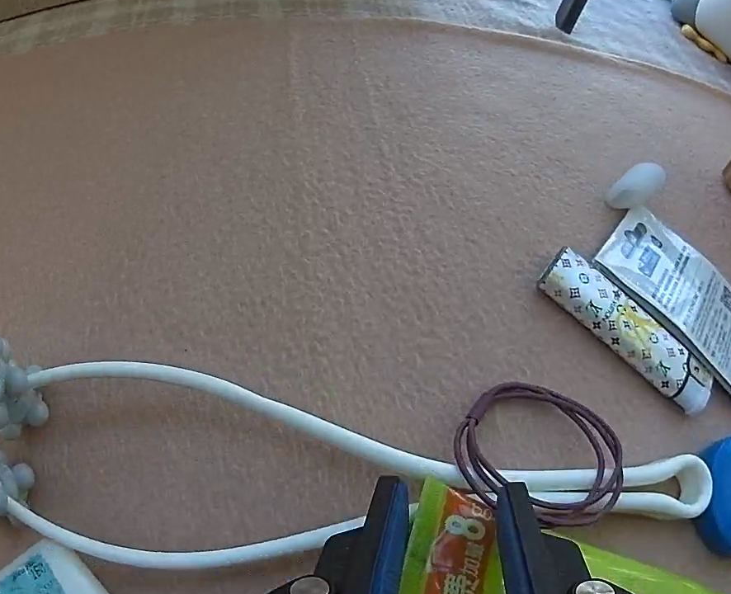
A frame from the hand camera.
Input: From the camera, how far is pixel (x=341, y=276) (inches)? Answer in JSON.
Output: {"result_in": 6.6}
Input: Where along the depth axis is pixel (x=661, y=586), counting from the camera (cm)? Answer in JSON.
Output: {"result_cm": 10.7}
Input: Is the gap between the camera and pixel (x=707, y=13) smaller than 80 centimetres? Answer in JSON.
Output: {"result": true}
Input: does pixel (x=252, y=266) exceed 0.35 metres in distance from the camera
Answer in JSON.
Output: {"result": false}
